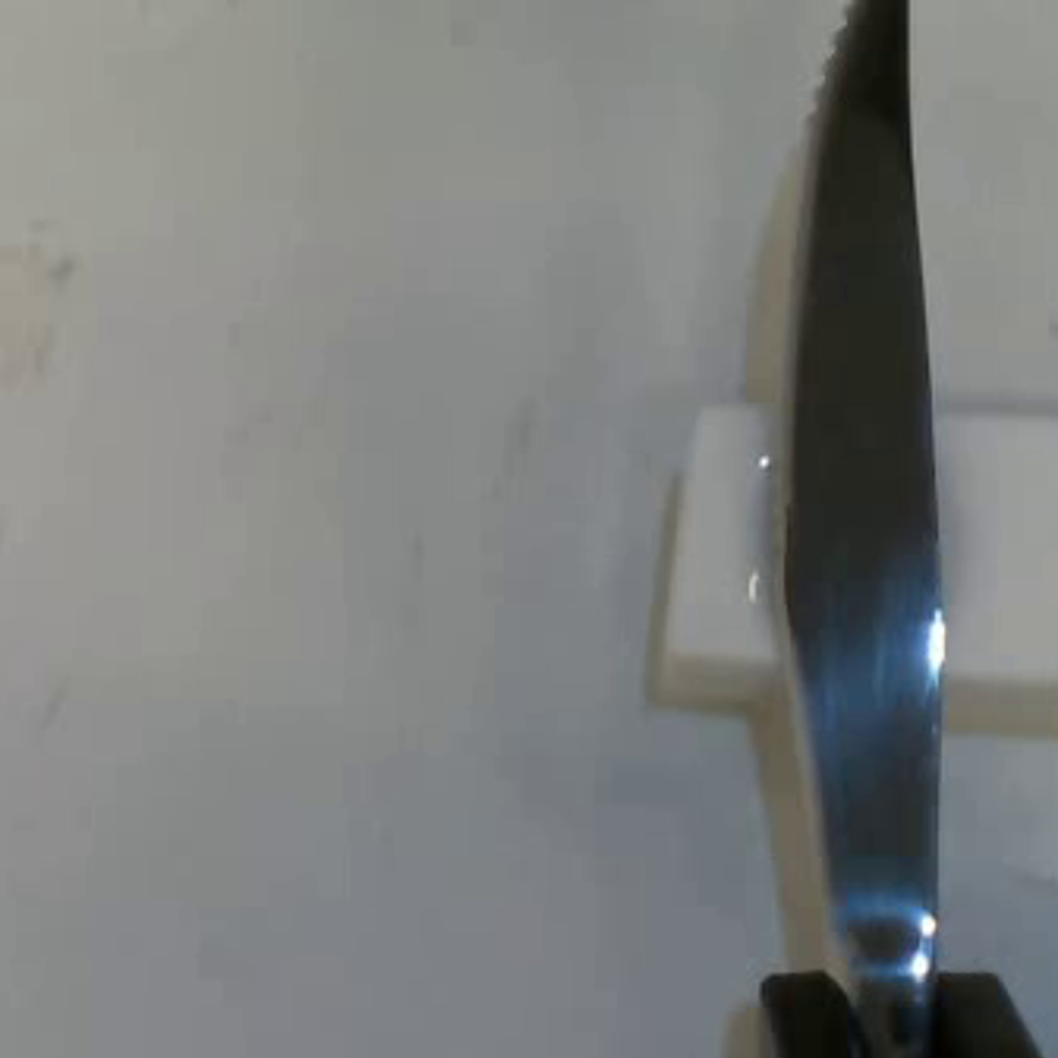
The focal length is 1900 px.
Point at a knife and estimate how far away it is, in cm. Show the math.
Pixel: (861, 540)
Edge pixels: (786, 536), (940, 529)
Size in pixels = sqrt((940 - 786)**2 + (536 - 529)**2) = 154 px
Physical size ~ 1.4 cm
Depth = focal length * physical size / size in pixels = 1900 * 1.4 / 154 = 17.3 cm
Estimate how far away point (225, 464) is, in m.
0.25
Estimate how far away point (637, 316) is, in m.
0.24
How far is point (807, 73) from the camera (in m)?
0.25
